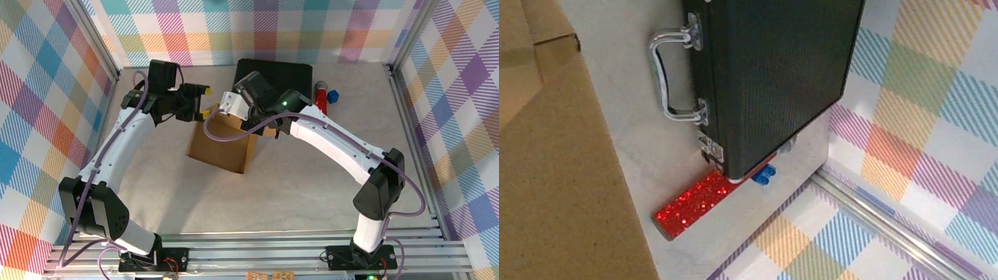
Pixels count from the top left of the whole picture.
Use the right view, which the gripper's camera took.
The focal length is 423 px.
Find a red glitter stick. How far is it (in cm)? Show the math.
Position in the image: (698, 206)
Edge pixels: (687, 188), (706, 212)
Span in pixels = √((706 - 687)² + (212 - 188)²) = 31 px
Actual span ≈ 3.9 cm
Depth = focal length · actual span / span in pixels = 423 · 3.9 / 31 = 53.2 cm
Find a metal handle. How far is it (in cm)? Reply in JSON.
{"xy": [662, 78], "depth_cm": 38.1}
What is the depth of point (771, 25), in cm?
35.2
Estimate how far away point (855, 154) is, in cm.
77.7
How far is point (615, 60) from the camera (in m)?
0.346
